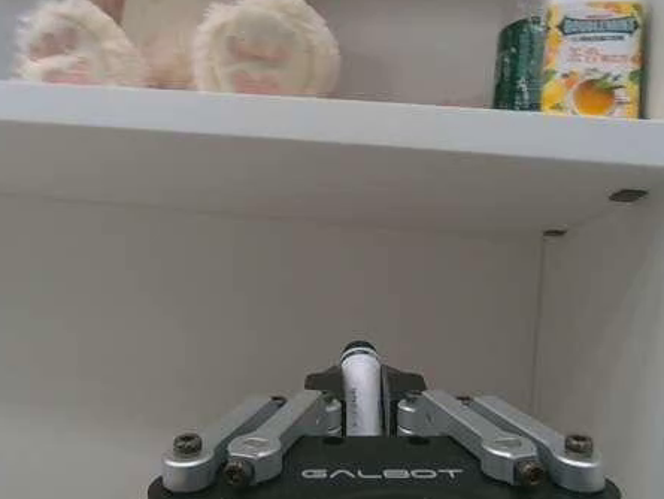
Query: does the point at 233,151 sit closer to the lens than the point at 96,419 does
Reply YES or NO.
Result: YES
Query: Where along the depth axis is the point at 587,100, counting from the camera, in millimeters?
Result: 264 mm
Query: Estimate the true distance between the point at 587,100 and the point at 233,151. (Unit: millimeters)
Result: 162 mm
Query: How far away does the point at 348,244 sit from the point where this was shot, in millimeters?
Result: 468 mm
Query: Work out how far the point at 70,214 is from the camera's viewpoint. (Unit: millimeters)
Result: 500 mm
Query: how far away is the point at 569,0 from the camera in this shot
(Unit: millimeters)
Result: 271 mm
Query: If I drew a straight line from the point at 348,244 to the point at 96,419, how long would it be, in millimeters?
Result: 254 mm
